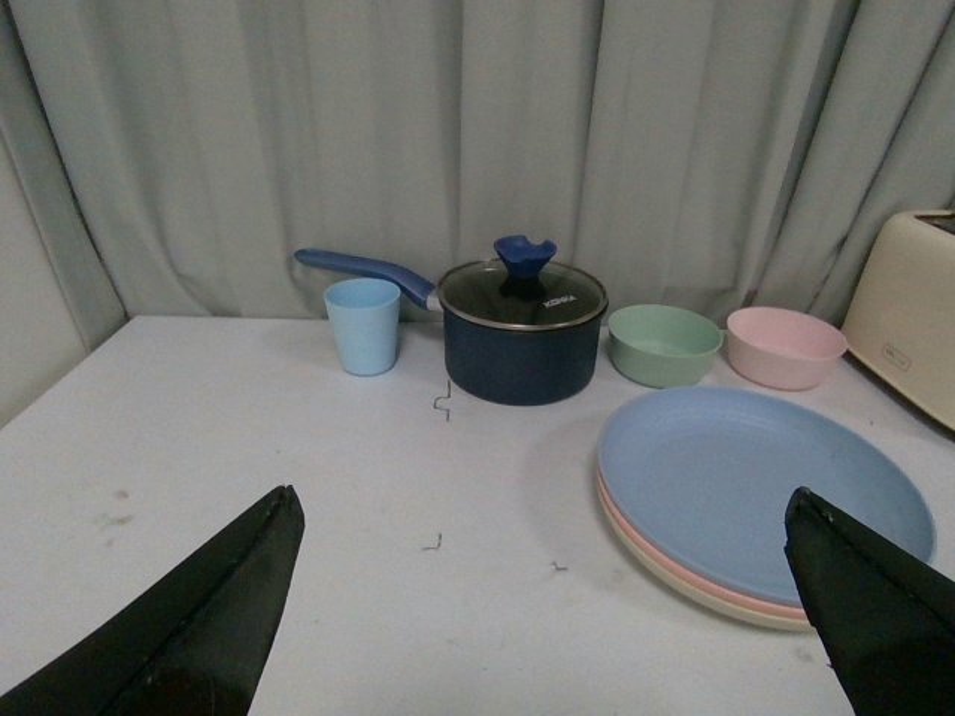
Is the blue cup over 10 centimeters across?
1: Yes
2: No
2: No
Which way must the blue cup move to reach the green bowl at pixel (651, 357), left or right?
1: right
2: left
1: right
